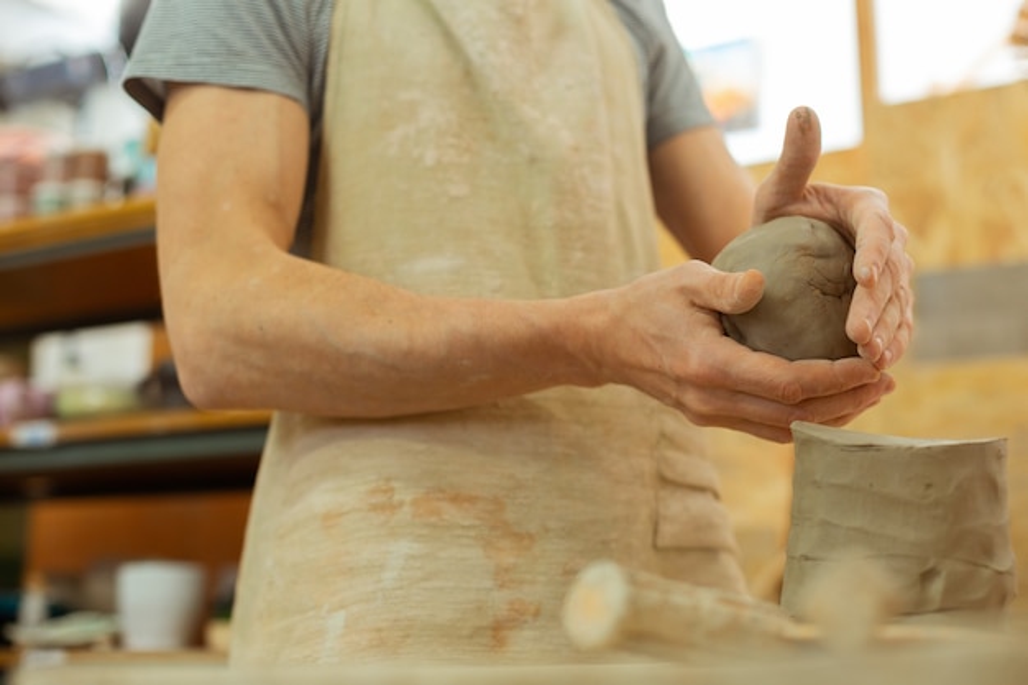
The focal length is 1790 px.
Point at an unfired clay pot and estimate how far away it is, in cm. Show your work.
Position in the image: (902, 518)
Edge pixels: (793, 491), (1010, 542)
Apparent size = sqrt((1010 - 793)^2 + (542 - 491)^2) = 223 px
Actual size: about 12.4 cm
Distance from the camera = focal length * actual size / apparent size = 1790 * 12.4 / 223 = 99.5 cm
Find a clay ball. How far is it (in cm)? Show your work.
Position in the image: (793, 289)
Edge pixels: (779, 219), (810, 358)
Apparent size = sqrt((810 - 779)^2 + (358 - 219)^2) = 142 px
Actual size: about 8.8 cm
Distance from the camera = focal length * actual size / apparent size = 1790 * 8.8 / 142 = 110.9 cm
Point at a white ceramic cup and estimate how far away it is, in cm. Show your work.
Position in the image: (160, 605)
Edge pixels: (138, 651), (178, 562)
Apparent size = sqrt((178 - 138)^2 + (651 - 562)^2) = 98 px
Actual size: about 12.5 cm
Distance from the camera = focal length * actual size / apparent size = 1790 * 12.5 / 98 = 228.3 cm
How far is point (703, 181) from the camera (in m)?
1.499
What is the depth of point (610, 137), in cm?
137.3
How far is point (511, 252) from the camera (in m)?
1.296
